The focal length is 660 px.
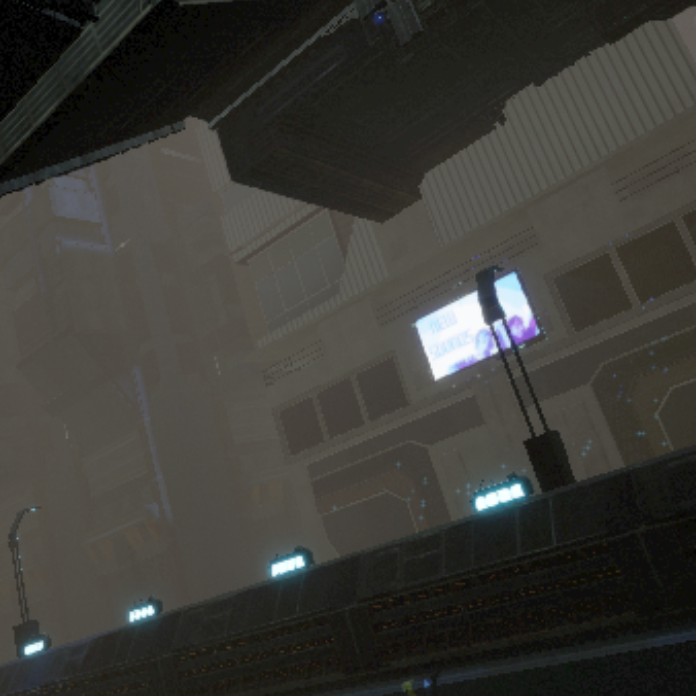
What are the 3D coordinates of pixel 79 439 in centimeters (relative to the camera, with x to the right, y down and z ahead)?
(-1675, 557, 4378)

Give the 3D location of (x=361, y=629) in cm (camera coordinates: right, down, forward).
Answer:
(31, 531, 1306)

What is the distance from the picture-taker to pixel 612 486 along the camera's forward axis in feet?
35.2

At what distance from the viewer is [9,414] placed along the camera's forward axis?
47520 mm

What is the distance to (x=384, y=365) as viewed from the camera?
3063cm

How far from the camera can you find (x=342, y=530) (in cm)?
3185

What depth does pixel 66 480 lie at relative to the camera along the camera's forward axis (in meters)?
45.4

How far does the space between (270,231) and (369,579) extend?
24479mm

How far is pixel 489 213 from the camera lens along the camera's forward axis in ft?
89.2

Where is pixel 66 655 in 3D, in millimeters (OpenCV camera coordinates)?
(-7714, 8465, 19824)

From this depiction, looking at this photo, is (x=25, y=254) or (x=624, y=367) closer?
(x=624, y=367)

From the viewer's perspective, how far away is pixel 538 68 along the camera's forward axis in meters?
15.0

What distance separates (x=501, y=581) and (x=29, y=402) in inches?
1749

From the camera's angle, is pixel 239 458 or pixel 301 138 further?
pixel 239 458

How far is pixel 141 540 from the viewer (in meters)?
39.5

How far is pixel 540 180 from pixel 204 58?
18.5 m

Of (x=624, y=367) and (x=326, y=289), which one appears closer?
(x=624, y=367)

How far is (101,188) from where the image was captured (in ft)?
145

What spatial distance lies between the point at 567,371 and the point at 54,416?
35702 mm

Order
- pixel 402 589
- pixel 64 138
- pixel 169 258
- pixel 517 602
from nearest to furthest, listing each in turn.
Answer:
pixel 64 138, pixel 517 602, pixel 402 589, pixel 169 258

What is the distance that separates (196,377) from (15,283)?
13.6 m

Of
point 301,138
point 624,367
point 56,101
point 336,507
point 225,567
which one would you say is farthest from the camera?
point 225,567

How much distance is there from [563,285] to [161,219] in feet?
93.0
